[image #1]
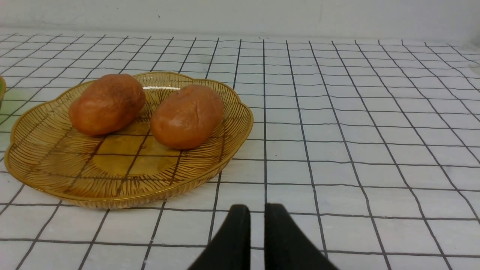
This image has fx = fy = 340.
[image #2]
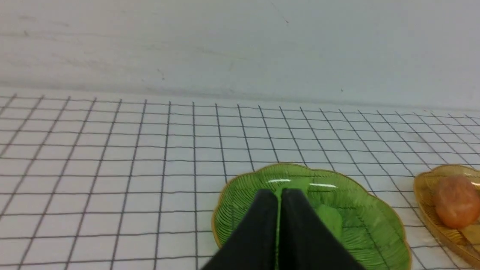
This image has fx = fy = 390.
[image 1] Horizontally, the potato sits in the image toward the left.
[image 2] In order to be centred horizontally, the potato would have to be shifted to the left.
